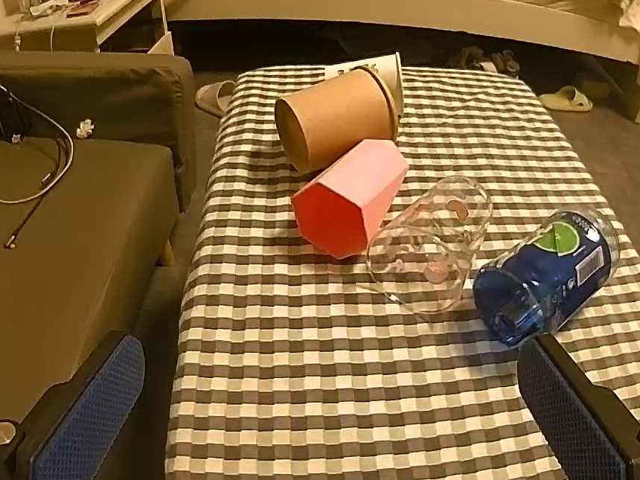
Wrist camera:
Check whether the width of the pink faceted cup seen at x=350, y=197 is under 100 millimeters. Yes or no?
Yes.

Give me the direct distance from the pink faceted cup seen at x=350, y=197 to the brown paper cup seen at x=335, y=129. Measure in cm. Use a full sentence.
The straight-line distance between the pink faceted cup seen at x=350, y=197 and the brown paper cup seen at x=335, y=129 is 9.1 centimeters.

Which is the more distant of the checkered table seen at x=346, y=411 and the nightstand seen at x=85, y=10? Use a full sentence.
From the camera's viewpoint, the farther of the checkered table seen at x=346, y=411 and the nightstand seen at x=85, y=10 is the nightstand.

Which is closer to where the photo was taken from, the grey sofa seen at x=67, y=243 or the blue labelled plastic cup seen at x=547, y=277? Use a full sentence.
When the grey sofa seen at x=67, y=243 and the blue labelled plastic cup seen at x=547, y=277 are compared by distance to the camera, the closer is the blue labelled plastic cup.

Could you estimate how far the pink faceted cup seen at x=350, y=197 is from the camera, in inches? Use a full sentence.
The distance between the lens and the pink faceted cup seen at x=350, y=197 is 12.6 inches.

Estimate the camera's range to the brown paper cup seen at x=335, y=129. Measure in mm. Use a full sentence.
In this image, the depth of the brown paper cup seen at x=335, y=129 is roughly 388 millimeters.

